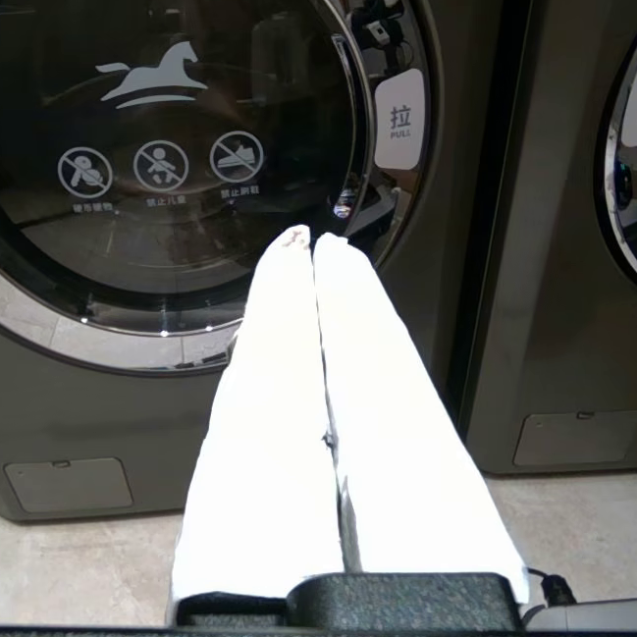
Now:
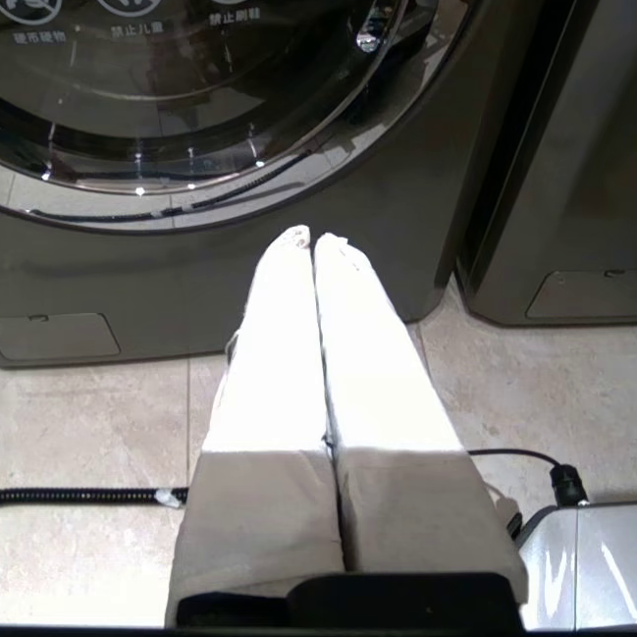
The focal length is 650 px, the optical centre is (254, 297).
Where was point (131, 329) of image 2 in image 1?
[145, 477]
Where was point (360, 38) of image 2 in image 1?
[337, 209]
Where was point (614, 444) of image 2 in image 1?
[617, 588]
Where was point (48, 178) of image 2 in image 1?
[87, 321]
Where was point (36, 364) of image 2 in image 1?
[53, 518]
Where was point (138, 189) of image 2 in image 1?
[163, 332]
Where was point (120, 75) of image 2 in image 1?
[151, 238]
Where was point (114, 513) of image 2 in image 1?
out of view
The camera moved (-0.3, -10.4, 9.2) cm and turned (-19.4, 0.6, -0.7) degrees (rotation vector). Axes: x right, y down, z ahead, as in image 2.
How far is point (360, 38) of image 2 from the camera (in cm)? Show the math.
Match in image 1: (337, 209)
Lens distortion: small
Without the rotation = (337, 209) rotated by (19.4, -0.6, 0.7) degrees = (342, -34)
Parallax in y = -34 - 38 = -72 px
Pixels from centre = -34 - 297 = -331 px
Depth = (focal length * move down - pixels from centre * move ahead) / parallax = (650 * (-10.4) - (-331) * 9.2) / (-72) = (-6760 - (-3045.2)) / (-72) = -3714.8 / (-72) = 51.6 cm
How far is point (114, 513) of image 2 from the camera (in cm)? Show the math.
Match in image 1: out of view, so can't triangulate
Depth by eye ≈ 81.0 cm
